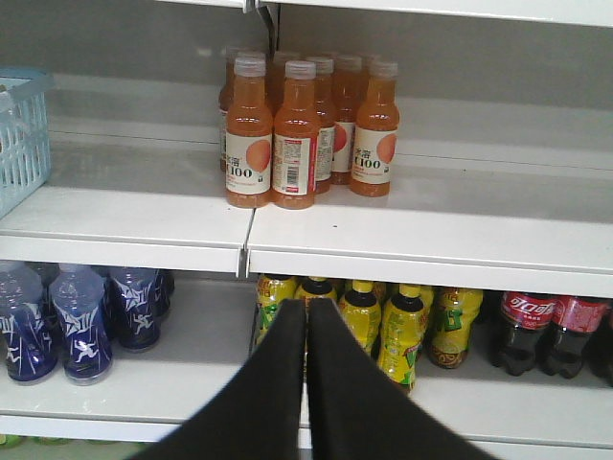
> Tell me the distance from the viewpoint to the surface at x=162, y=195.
68.5 centimetres from the camera.
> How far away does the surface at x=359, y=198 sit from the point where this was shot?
Maybe 72.6 centimetres.
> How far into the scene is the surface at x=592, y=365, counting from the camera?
Somewhere near 84.3 centimetres.
